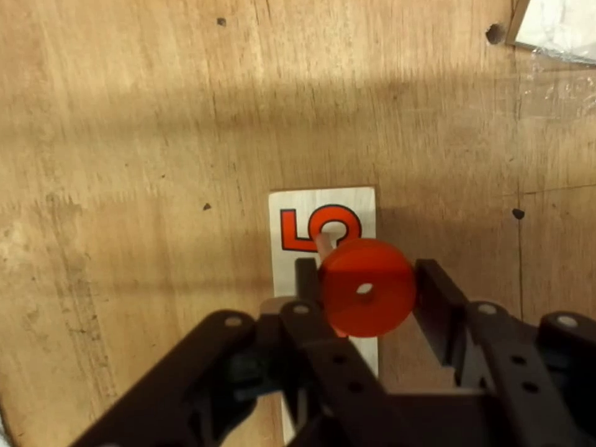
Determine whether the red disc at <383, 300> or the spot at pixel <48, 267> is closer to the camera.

red disc at <383, 300>

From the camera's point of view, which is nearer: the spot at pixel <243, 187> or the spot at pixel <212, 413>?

spot at pixel <212, 413>

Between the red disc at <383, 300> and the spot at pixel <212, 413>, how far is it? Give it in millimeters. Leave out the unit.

76

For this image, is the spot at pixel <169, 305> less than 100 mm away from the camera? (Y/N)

N

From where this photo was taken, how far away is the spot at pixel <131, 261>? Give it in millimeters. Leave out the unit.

248

